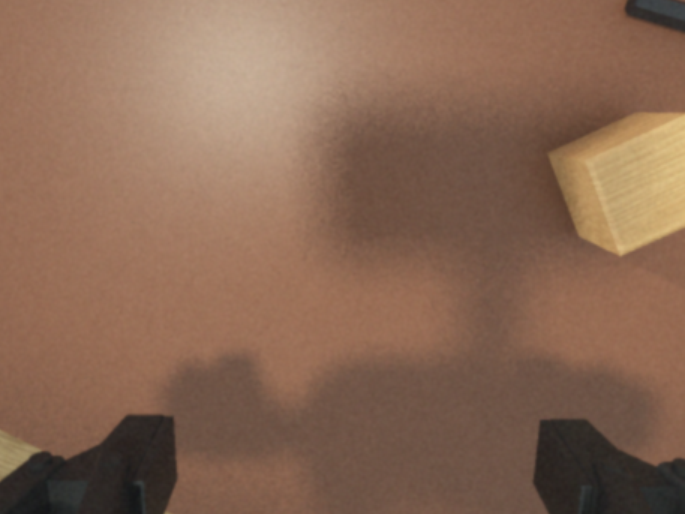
Seen from the camera, the block @ <634, 180> lies at a depth of 20.5 cm.
The camera is separated from the surface at <288, 433> by 26.0 cm.
The scene depth at the surface at <435, 306> is 25.0 cm.
From where the picture was taken, the surface at <309, 265> is about 24.3 cm away.
The distance between the lens and the surface at <601, 23> is 22.7 cm.
The distance from the camera to the surface at <435, 108> comes out to 23.1 cm.
Going straight from the block @ <634, 180> to the surface at <288, 433> covers 16.6 cm.
